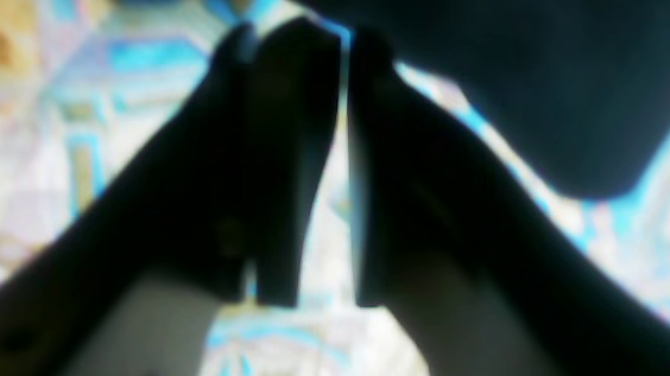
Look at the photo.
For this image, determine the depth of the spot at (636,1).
about 160 millimetres

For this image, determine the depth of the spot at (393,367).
about 242 millimetres

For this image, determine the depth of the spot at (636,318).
about 63 millimetres

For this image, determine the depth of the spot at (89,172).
about 163 millimetres

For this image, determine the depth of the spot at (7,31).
about 136 millimetres

